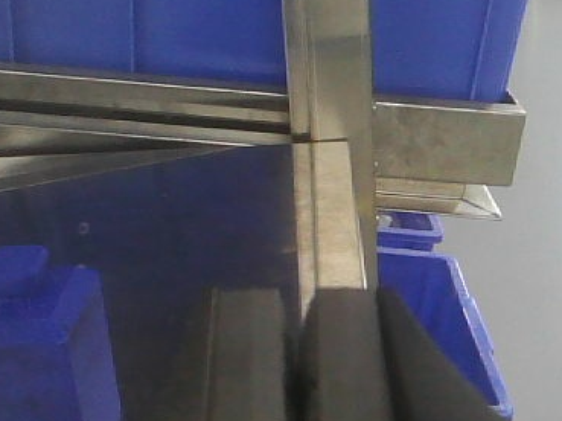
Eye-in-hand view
Relative to the camera, the surface at (555, 400) sits at a depth of 1425 mm.
The depth of the surface at (116, 398) is 306 mm.
The z-distance from the camera to the surface at (488, 343) is 1086 mm.
